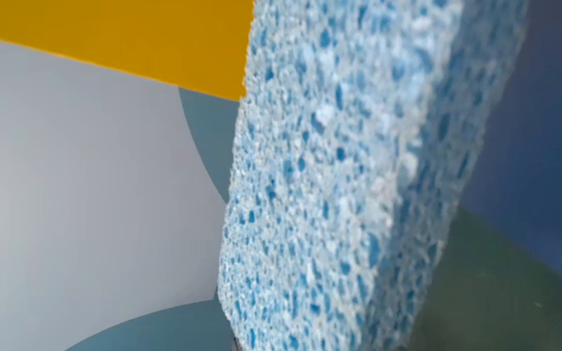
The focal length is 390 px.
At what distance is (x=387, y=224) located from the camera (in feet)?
0.218

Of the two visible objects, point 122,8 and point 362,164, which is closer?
point 362,164

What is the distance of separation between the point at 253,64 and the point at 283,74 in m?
0.016

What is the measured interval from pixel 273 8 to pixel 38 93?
0.522m

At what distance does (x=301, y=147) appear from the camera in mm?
90

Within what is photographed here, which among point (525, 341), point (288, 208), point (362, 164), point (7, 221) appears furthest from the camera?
point (7, 221)

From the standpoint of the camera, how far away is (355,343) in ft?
0.242

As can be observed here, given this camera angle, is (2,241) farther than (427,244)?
Yes

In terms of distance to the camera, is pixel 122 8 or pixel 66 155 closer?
pixel 122 8

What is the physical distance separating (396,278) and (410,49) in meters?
0.039

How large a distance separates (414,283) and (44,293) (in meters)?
0.685

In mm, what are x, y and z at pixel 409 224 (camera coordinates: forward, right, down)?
(69, 24, 8)

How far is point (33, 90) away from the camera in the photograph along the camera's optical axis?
20.82 inches

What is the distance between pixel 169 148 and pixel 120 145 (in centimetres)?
6.4

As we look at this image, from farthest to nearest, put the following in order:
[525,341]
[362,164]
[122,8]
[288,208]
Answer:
[525,341] → [122,8] → [288,208] → [362,164]

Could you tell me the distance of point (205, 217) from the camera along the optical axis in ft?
2.149

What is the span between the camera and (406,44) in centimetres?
6.2

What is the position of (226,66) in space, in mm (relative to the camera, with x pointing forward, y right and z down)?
(163, -20, -40)

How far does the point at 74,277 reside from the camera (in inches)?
24.83

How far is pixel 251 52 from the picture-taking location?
0.371 ft

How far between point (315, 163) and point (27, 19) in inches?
4.49

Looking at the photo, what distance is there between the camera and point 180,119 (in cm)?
58.9

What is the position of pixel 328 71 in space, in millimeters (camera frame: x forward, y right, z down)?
(81, 10, -20)
